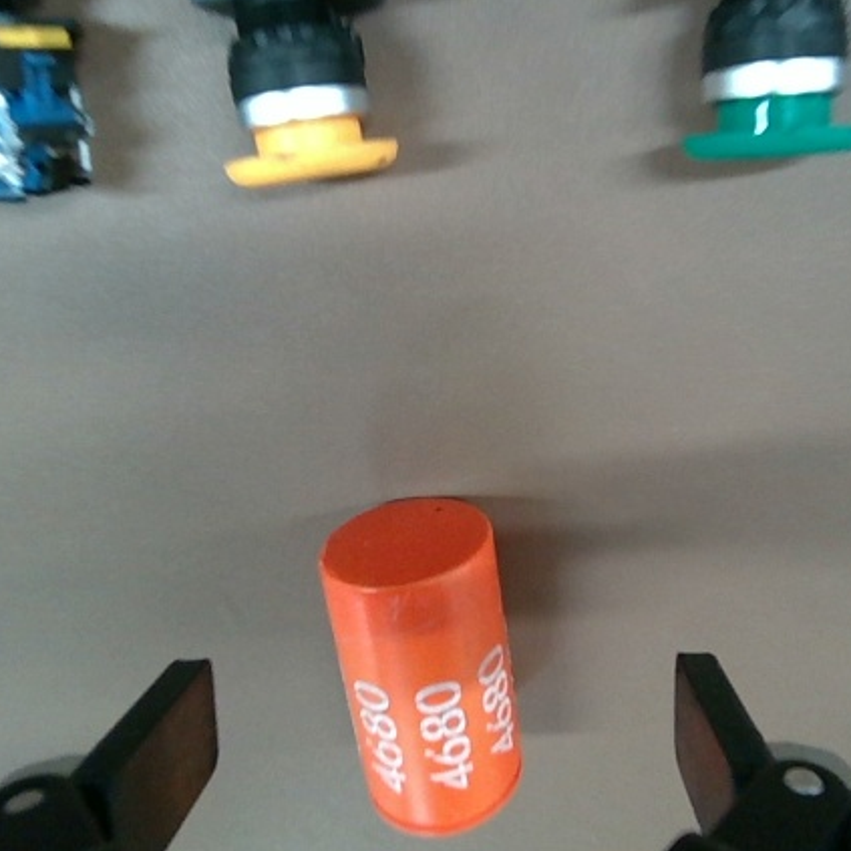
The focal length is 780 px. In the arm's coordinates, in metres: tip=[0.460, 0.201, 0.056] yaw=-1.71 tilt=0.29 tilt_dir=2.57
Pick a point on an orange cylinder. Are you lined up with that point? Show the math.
Orange cylinder: pixel (423, 693)
Where the gripper would land: (472, 586)
Gap right in the picture ≈ -0.012 m
Gap up in the picture ≈ -0.027 m
Picture right, in the arm's axes = (cos(yaw), sin(yaw)) = (cos(-1.71), sin(-1.71)) = (-0.139, -0.990)
Picture up, in the arm's axes = (-sin(yaw), cos(yaw)) = (0.990, -0.139)
Move = gap right × picture right + gap up × picture up = -0.012 × (-0.139, -0.990) + (-0.027) × (0.990, -0.139) = (-0.025, 0.016) m
Goal = tip + move = (0.460, 0.201) + (-0.025, 0.016) = (0.435, 0.217) m
Length of the move = √((-0.025)² + 0.016²) = 0.030 m
Lined up (within 0.02 m)? 0.030 ≥ 0.02, so no
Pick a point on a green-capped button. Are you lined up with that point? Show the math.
Green-capped button: pixel (771, 69)
Where the gripper would land: (472, 586)
Gap right in the picture ≈ 0.062 m
Gap up in the picture ≈ 0.119 m
Picture right, in the arm's axes = (cos(yaw), sin(yaw)) = (cos(-1.71), sin(-1.71)) = (-0.139, -0.990)
Picture up, in the arm's axes = (-sin(yaw), cos(yaw)) = (0.990, -0.139)
Move = gap right × picture right + gap up × picture up = 0.062 × (-0.139, -0.990) + 0.119 × (0.990, -0.139) = (0.109, -0.078) m
Goal = tip + move = (0.460, 0.201) + (0.109, -0.078) = (0.569, 0.123) m
Length of the move = √(0.109² + (-0.078)²) = 0.134 m
Lined up (within 0.02 m)? 0.134 ≥ 0.02, so no
